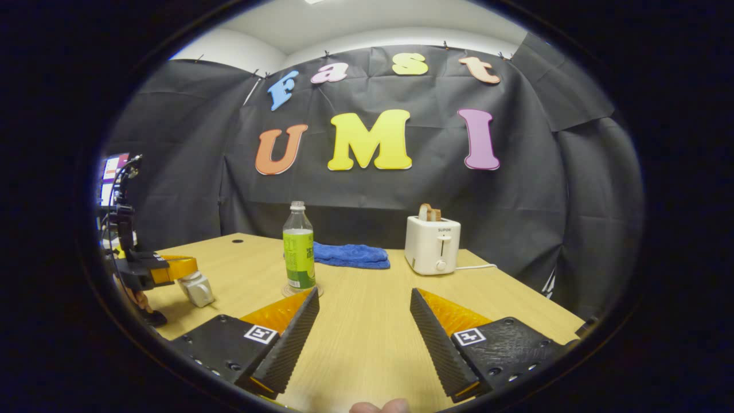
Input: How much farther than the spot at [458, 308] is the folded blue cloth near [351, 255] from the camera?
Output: ~0.447 metres
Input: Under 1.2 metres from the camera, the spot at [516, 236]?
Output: yes
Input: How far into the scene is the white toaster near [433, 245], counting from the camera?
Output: ~0.426 metres
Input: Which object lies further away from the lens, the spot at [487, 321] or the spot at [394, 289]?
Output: the spot at [394, 289]
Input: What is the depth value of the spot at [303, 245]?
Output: ~0.317 metres
